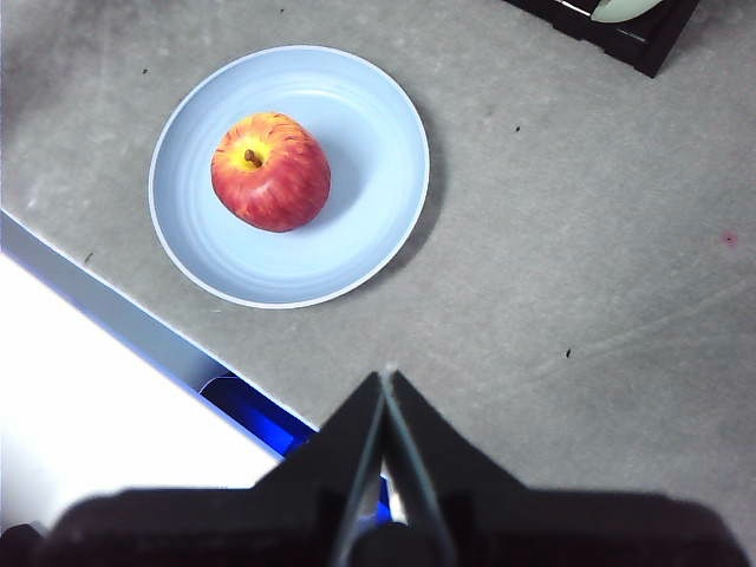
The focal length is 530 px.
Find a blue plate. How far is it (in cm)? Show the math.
Pixel: (367, 201)
Edge pixels: (149, 176), (428, 176)
Apparent size = 428 - 149 = 279 px
Actual size ~ 19.4 cm
Depth = focal length * actual size / apparent size = 530 * 19.4 / 279 = 36.9 cm
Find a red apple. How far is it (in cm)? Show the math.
Pixel: (269, 171)
Edge pixels: (224, 135), (319, 211)
Apparent size = sqrt((319 - 224)**2 + (211 - 135)**2) = 122 px
Actual size ~ 7.5 cm
Depth = focal length * actual size / apparent size = 530 * 7.5 / 122 = 32.6 cm
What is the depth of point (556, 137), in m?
0.381
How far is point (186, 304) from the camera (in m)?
0.376
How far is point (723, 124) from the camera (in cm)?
37.0
